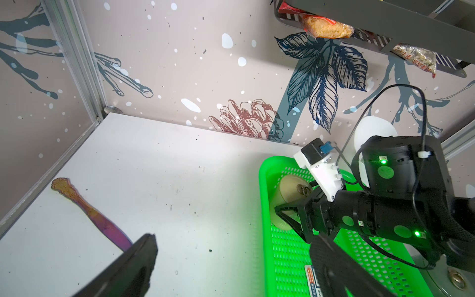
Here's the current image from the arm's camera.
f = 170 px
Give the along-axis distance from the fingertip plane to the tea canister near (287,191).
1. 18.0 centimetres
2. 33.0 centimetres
1
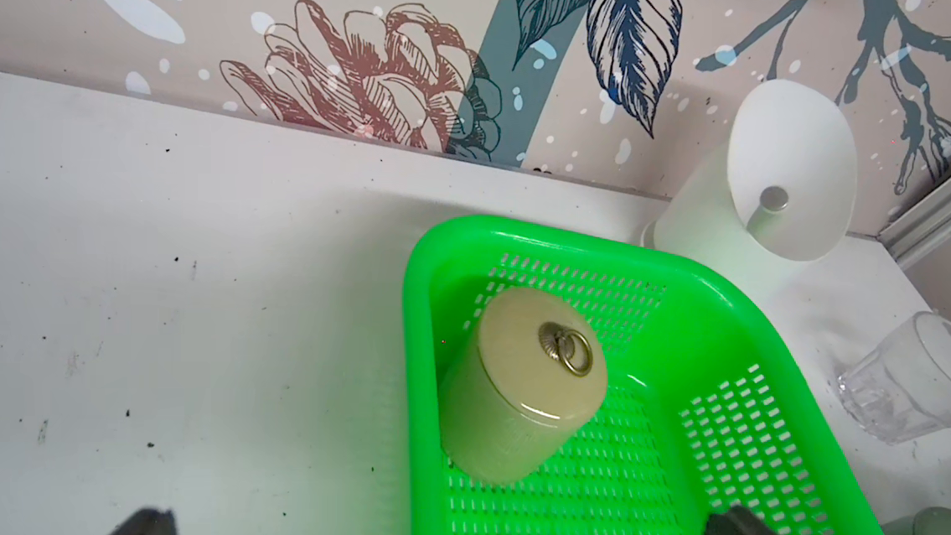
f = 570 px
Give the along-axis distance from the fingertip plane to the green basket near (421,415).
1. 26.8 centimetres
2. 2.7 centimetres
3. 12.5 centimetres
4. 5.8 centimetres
3
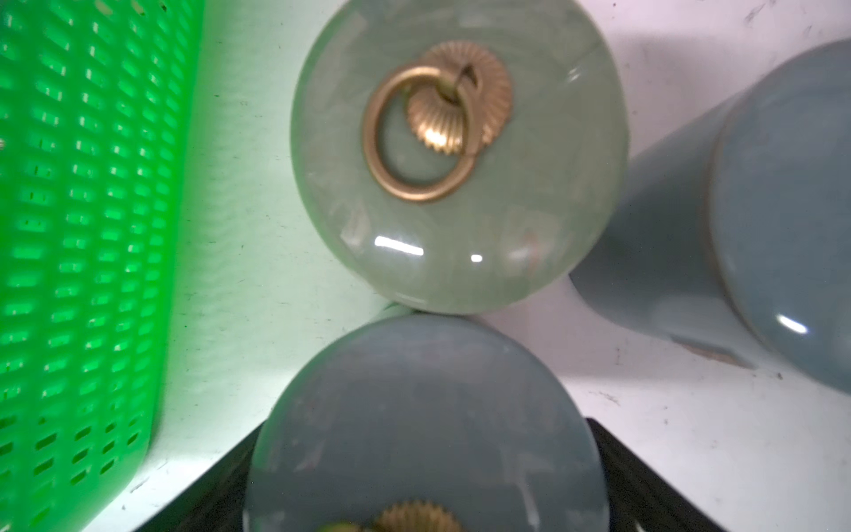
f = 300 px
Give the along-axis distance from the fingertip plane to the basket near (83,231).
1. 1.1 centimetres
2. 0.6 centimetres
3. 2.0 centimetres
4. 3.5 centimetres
4
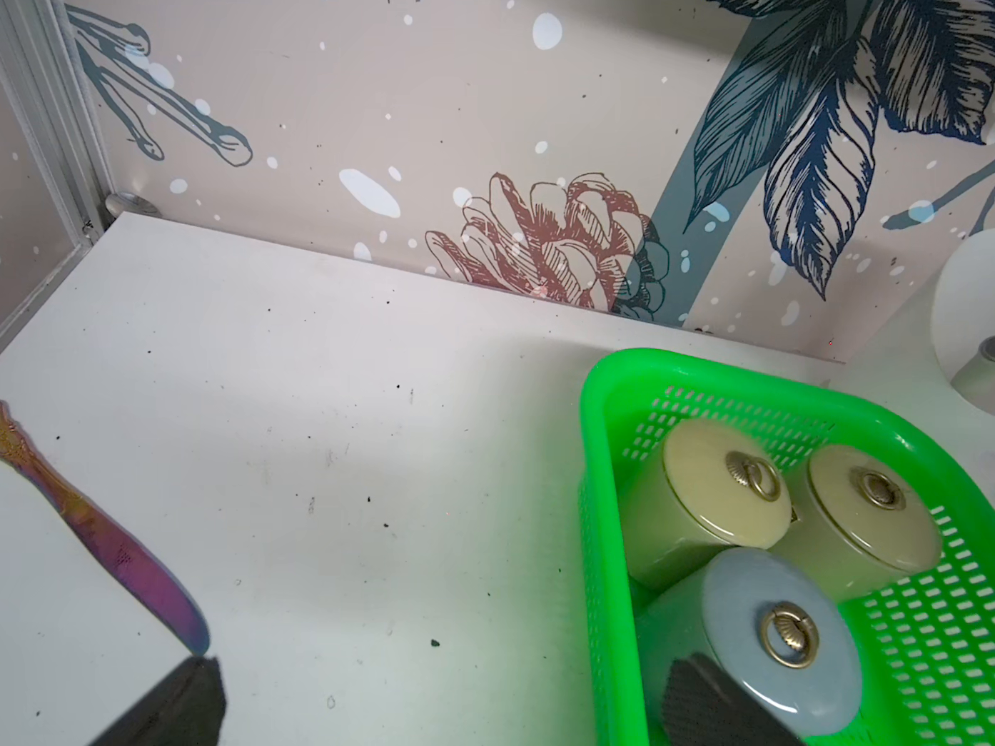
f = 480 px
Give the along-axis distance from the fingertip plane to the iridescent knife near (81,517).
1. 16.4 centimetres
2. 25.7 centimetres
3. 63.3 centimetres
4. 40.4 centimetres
1
